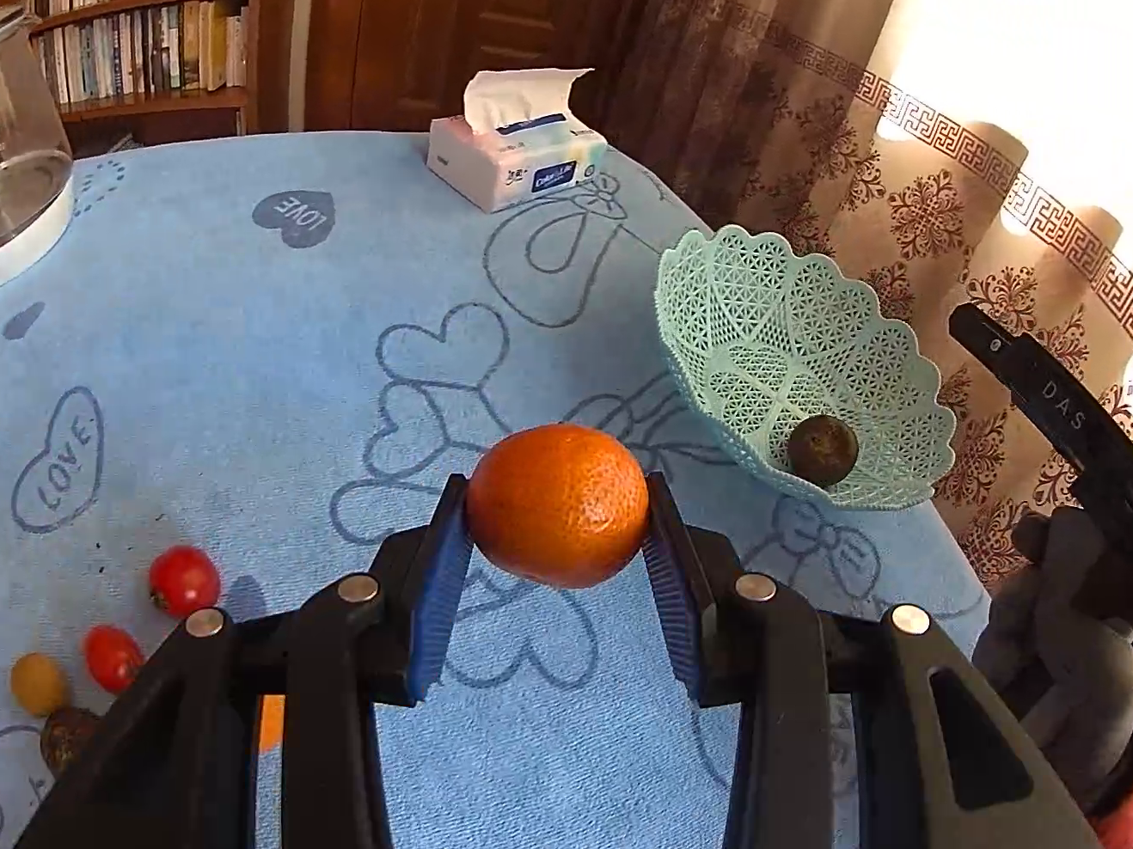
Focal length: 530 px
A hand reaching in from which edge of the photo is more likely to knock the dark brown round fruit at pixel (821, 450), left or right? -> Right
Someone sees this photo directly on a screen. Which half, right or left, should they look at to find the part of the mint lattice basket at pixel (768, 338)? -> Right
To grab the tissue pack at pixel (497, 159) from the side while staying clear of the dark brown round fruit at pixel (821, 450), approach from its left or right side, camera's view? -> Left
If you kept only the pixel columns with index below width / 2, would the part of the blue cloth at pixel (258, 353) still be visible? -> Yes
